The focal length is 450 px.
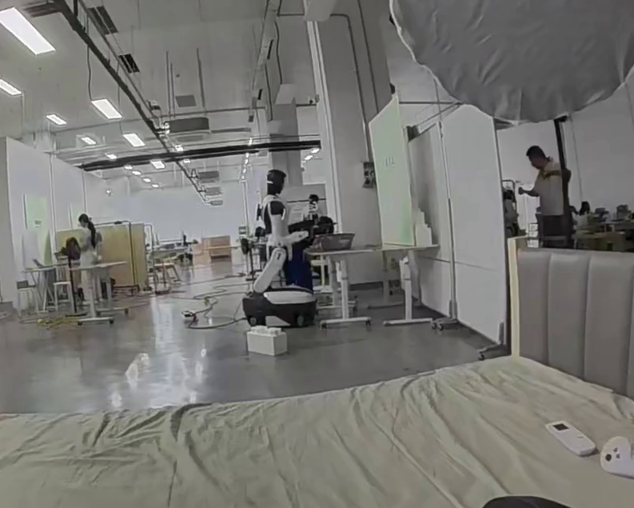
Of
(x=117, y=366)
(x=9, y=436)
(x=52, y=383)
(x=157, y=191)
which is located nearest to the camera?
(x=9, y=436)

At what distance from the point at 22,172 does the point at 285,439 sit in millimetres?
7485

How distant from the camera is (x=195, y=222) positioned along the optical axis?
762.3cm

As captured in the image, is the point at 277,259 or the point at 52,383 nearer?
the point at 52,383

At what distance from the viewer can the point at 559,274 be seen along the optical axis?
1.22m

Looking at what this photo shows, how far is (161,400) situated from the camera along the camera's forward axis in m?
2.60

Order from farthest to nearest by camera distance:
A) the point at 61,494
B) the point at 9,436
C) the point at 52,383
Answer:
the point at 52,383, the point at 9,436, the point at 61,494

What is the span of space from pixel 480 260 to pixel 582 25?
7.700ft

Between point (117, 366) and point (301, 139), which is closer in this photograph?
point (117, 366)

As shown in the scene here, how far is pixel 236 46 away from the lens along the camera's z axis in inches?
311.28

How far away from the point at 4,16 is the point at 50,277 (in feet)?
13.79

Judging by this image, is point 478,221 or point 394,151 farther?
point 394,151

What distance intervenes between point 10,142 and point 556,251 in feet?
25.27

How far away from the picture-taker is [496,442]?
0.88 meters

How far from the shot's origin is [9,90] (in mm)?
6511

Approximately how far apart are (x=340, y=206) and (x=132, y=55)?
16.838 feet

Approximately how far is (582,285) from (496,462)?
1.906 ft

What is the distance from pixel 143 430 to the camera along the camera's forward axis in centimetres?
102.0

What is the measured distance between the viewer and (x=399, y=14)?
4.492 feet

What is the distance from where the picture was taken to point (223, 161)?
7.82 meters

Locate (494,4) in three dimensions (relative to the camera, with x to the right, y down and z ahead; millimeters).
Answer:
(578, -755, 1228)

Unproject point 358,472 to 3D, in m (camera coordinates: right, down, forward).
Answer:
(0.094, 0.415, 0.816)

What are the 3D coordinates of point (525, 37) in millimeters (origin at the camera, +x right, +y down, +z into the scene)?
(684, -670, 1266)
